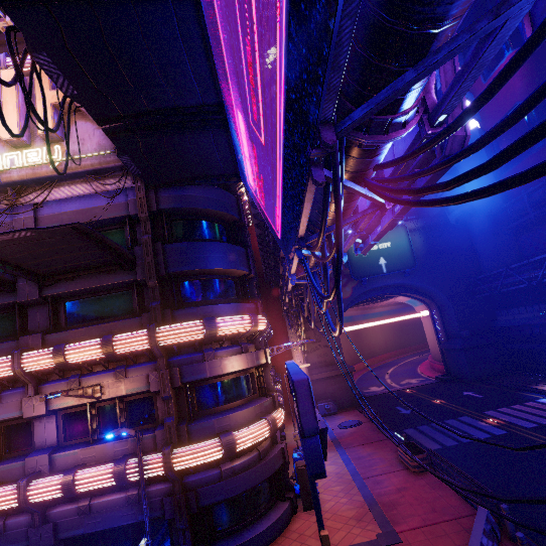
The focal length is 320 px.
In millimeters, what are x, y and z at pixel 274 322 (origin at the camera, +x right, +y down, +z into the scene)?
(249, 5834, 37227)

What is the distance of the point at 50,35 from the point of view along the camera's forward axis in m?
7.78

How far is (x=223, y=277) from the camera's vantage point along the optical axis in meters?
15.8

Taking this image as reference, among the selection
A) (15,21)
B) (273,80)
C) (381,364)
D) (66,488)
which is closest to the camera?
(273,80)

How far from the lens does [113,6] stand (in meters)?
7.42

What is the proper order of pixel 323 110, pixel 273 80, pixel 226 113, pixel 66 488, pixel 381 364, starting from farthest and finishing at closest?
pixel 381 364 > pixel 66 488 > pixel 226 113 > pixel 273 80 > pixel 323 110

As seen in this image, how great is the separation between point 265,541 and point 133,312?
11.0 metres

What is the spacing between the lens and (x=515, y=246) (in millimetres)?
33624

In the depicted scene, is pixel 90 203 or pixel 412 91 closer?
pixel 412 91

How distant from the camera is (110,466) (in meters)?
11.9

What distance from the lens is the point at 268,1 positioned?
13.6 feet

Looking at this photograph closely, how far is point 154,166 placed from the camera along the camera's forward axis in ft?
43.7

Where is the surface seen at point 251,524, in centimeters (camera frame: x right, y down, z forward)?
(-88, 1046, 1311)

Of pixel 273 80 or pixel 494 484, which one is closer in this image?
pixel 273 80

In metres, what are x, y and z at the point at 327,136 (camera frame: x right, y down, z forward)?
(0.78, -1.91, 4.57)

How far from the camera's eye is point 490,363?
3345 centimetres

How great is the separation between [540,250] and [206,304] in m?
33.8

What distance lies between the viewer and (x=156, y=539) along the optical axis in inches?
499

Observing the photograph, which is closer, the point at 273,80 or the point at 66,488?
the point at 273,80

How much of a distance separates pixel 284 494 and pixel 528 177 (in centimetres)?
1629

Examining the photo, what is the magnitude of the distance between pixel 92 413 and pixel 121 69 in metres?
12.6

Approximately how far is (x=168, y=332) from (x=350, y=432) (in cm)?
1858

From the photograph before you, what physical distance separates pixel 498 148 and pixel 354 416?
32.9 meters
